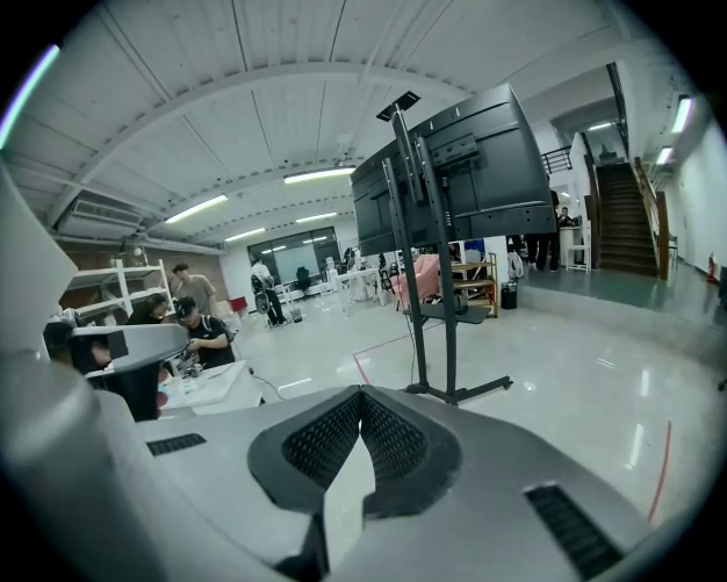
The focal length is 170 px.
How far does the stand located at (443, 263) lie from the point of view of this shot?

75.2 cm

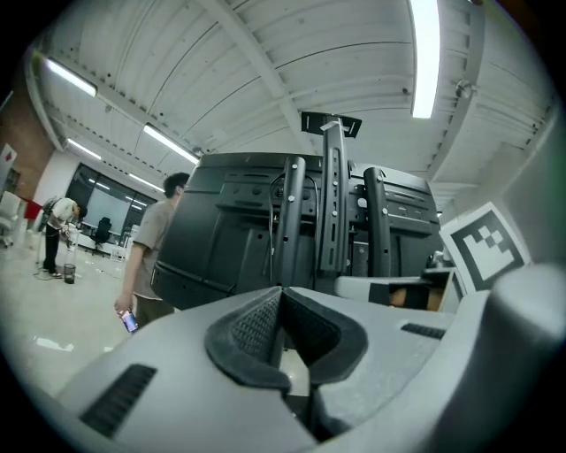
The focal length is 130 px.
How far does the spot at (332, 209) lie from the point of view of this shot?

32.8 cm

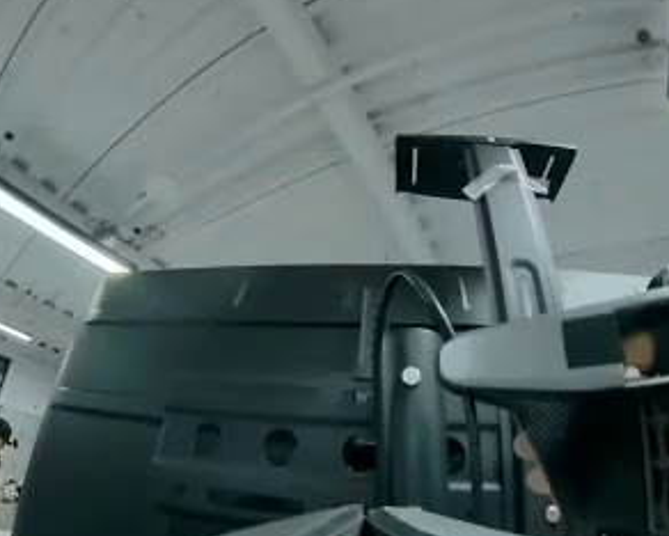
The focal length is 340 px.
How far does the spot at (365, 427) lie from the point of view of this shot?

25.3 cm

